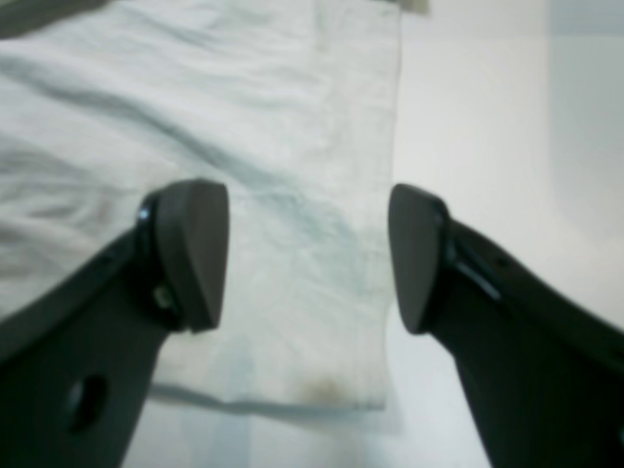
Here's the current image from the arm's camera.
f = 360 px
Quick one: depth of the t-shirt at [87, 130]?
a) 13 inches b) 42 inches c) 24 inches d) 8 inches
d
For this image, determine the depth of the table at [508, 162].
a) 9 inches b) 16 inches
a
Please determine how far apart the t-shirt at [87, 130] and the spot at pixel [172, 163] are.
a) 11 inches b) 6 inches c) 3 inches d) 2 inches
d
